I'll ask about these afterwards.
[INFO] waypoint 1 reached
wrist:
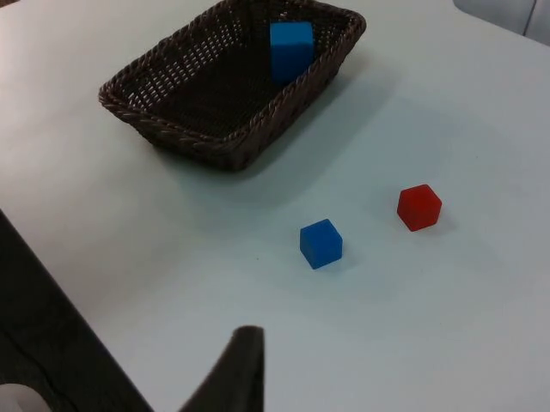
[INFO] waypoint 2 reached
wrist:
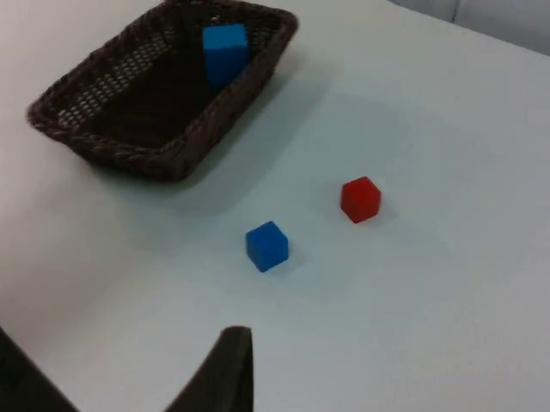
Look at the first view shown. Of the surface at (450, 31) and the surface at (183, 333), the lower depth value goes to the surface at (183, 333).
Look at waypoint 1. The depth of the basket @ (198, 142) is 19 in.
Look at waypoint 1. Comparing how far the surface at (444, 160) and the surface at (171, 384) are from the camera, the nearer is the surface at (171, 384).
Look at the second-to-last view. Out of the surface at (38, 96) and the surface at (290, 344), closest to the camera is the surface at (290, 344).
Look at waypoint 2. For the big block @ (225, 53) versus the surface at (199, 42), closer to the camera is the big block @ (225, 53).
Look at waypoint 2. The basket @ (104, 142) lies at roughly 20 in from the camera.
